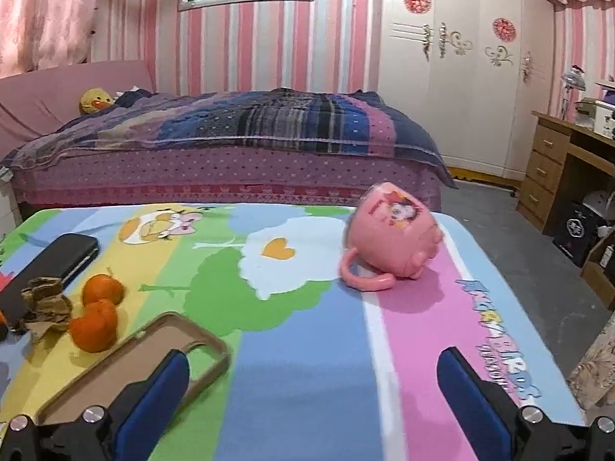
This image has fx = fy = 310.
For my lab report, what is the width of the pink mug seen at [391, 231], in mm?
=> ~77 mm
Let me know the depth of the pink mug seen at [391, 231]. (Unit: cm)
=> ~25.0 cm
